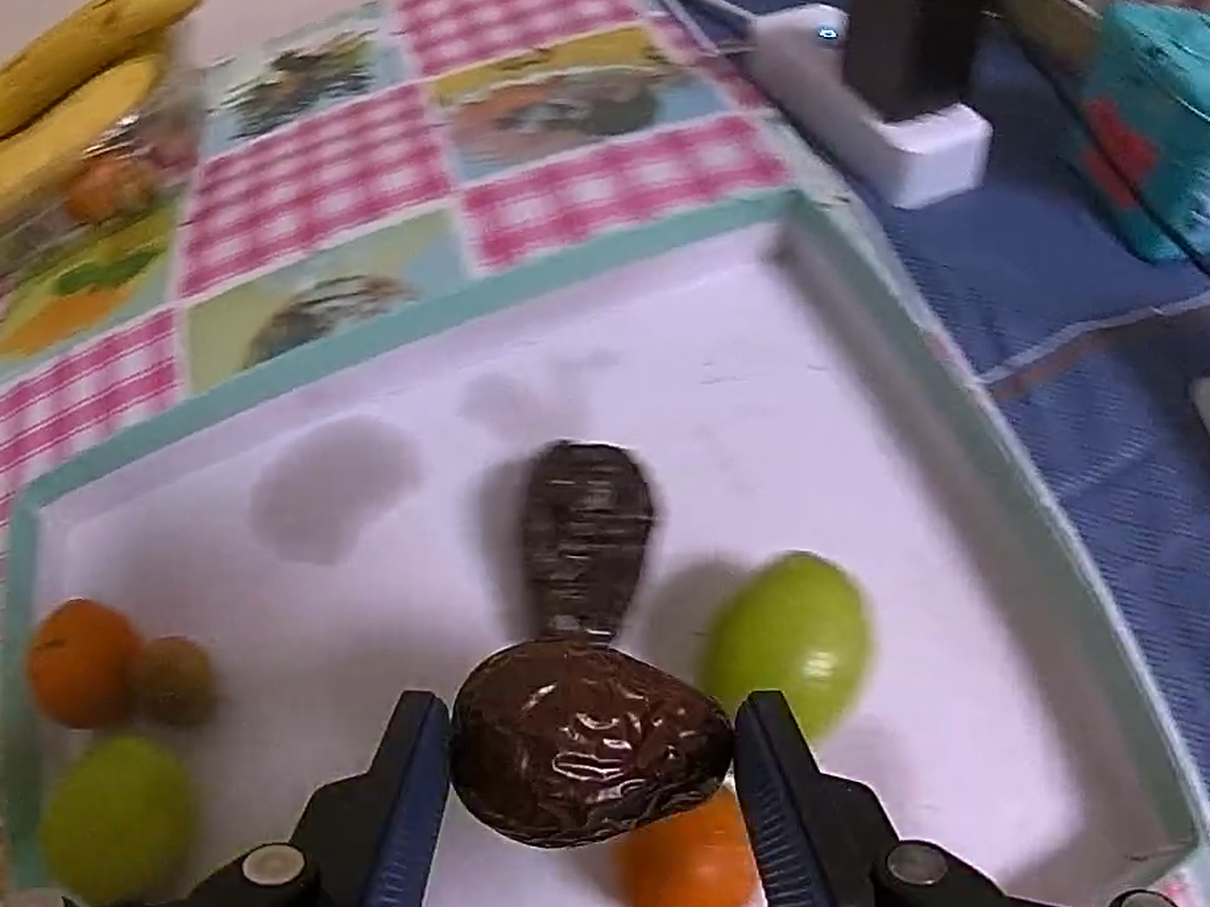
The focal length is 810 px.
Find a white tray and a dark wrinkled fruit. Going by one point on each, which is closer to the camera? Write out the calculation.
White tray: pixel (327, 535), depth ~ 23.3 cm
Dark wrinkled fruit: pixel (576, 744), depth ~ 11.3 cm
Depths: 11.3 < 23.3
Closer to the camera: dark wrinkled fruit
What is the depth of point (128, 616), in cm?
23.0
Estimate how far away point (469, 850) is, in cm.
18.5
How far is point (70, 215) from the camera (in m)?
0.33
